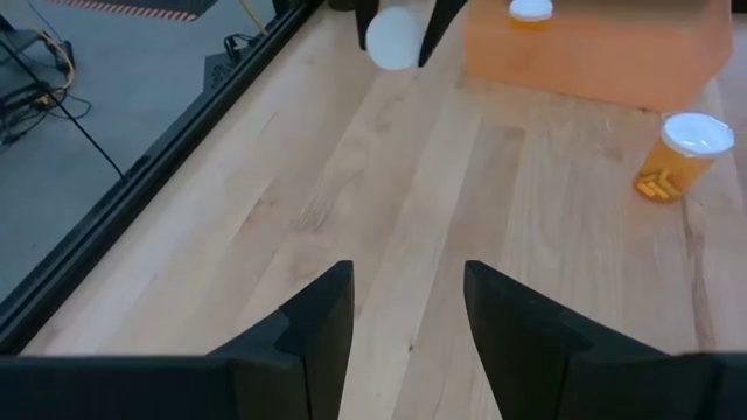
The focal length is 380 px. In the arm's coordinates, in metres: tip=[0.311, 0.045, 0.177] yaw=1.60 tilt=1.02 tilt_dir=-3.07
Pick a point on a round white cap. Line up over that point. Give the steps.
Round white cap: pixel (395, 29)
Spot straight below the gripper: (413, 412)
Offset right in the picture: about 0.001 m
Offset up in the picture: about 0.232 m
Picture right, in the arm's axes = (cos(yaw), sin(yaw)) = (cos(1.60), sin(1.60)) = (-0.029, 1.000)
Picture up, in the arm's axes = (-sin(yaw), cos(yaw)) = (-1.000, -0.029)
Move = offset right * picture right + offset up * picture up = 0.001 * (-0.029, 1.000) + 0.232 * (-1.000, -0.029) = (-0.232, -0.006) m
Target = tip + move = (0.311, 0.045) + (-0.232, -0.006) = (0.079, 0.039) m
Distance to move = sqrt((-0.232)^2 + (-0.006)^2) = 0.232 m
Lined up to begin with (within 0.02 m)? 0.232 >= 0.02, so no
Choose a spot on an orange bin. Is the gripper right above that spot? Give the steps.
Orange bin: pixel (636, 62)
Spot straight below the gripper: (413, 412)
Offset right in the picture: about 0.233 m
Offset up in the picture: about 0.287 m
Picture right, in the arm's axes = (cos(yaw), sin(yaw)) = (cos(1.60), sin(1.60)) = (-0.029, 1.000)
Picture up, in the arm's axes = (-sin(yaw), cos(yaw)) = (-1.000, -0.029)
Move = offset right * picture right + offset up * picture up = 0.233 * (-0.029, 1.000) + 0.287 * (-1.000, -0.029) = (-0.294, 0.225) m
Target = tip + move = (0.311, 0.045) + (-0.294, 0.225) = (0.017, 0.270) m
Distance to move = sqrt((-0.294)^2 + 0.225^2) = 0.370 m
Lined up (within 0.02 m)? 0.370 >= 0.02, so no
